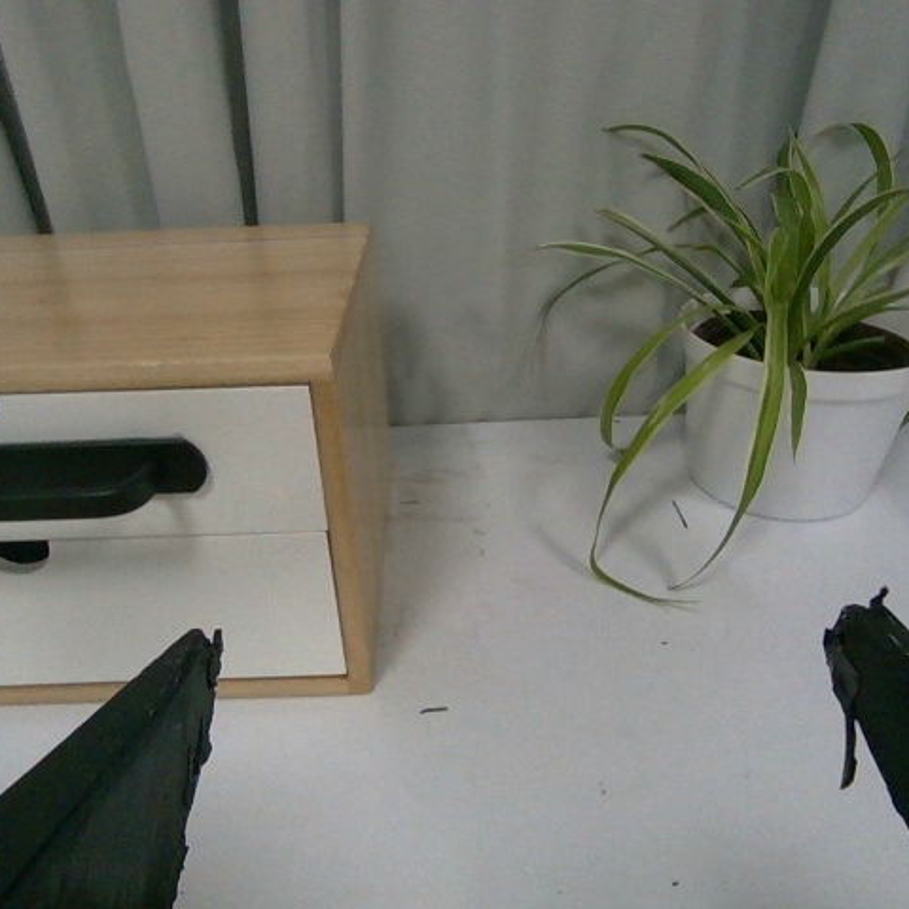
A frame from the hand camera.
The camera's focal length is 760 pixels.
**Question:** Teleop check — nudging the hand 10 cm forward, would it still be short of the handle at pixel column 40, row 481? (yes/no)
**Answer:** Yes

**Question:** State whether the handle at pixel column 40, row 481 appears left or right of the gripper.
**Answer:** left

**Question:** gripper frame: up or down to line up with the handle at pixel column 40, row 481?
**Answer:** Down

